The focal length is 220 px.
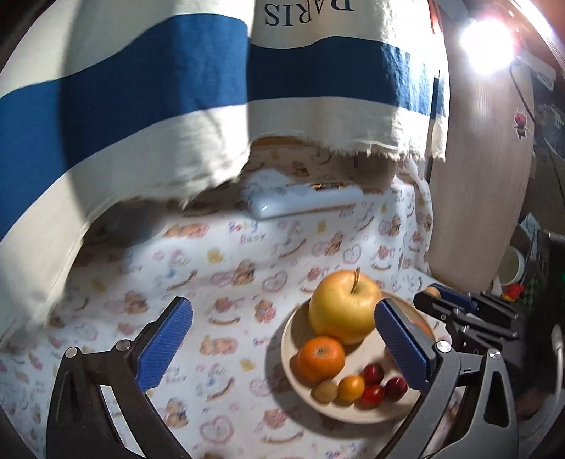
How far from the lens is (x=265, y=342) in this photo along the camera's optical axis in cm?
24.5

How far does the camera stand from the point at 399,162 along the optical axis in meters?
0.361

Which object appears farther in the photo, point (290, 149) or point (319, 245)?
point (290, 149)

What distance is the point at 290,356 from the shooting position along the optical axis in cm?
21.2

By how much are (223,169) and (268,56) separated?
0.162 metres

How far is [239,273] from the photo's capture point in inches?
9.37

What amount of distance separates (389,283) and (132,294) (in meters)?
0.382

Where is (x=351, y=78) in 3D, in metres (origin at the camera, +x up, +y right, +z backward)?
(0.137, 0.062, -0.156)

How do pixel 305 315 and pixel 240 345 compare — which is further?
pixel 305 315

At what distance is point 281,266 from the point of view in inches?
10.48

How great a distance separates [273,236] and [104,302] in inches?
8.20

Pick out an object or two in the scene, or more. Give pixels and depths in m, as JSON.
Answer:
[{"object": "small yellow-orange fruit", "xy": [351, 387], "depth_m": 0.163}, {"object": "large yellow apple", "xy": [345, 306], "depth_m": 0.210}, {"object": "white remote control", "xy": [304, 203], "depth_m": 0.231}, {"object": "small brown fruit", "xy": [324, 390], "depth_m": 0.168}, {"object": "hanging blue-and-cream striped fabric", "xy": [159, 88], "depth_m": 0.088}]

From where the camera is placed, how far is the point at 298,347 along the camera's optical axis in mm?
232

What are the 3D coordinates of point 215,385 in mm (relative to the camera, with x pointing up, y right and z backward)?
(-172, -75, -188)

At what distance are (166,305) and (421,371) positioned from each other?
0.792ft

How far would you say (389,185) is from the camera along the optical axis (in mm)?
328

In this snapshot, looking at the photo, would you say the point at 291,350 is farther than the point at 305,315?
No

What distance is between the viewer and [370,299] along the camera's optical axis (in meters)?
0.215
